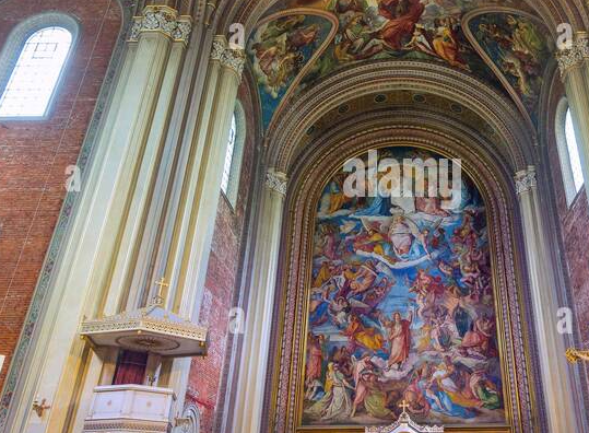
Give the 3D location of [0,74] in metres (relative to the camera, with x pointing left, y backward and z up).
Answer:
(5.59, -12.67, 2.79)

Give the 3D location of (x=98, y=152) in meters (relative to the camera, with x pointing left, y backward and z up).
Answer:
(3.18, -10.57, 1.08)

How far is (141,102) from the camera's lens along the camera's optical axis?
35.7ft

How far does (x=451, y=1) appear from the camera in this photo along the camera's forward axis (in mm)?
15157

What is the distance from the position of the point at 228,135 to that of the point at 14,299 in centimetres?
528

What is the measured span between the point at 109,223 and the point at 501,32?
1146cm

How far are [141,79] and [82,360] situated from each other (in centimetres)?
512

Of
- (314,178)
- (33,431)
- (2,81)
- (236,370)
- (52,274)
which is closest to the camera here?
(33,431)

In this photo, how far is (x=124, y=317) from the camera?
334 inches

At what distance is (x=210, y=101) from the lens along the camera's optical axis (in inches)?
476

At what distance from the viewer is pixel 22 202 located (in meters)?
10.9

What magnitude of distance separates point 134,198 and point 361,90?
10.4 metres

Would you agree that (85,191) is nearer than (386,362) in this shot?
Yes

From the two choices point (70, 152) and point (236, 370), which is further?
point (236, 370)

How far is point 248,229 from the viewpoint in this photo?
16602 millimetres

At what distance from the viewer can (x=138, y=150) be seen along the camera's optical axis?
10.5m

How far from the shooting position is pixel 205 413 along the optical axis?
13.3m

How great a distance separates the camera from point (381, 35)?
55.6 feet

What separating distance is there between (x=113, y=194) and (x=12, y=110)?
12.1 feet

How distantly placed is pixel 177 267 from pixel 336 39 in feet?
31.1

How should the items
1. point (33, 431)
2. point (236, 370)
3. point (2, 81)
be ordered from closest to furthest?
point (33, 431) → point (2, 81) → point (236, 370)

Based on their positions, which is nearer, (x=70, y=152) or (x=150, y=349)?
(x=150, y=349)

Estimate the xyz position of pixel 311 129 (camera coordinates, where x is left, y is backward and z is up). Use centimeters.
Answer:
(-80, -1965, 295)
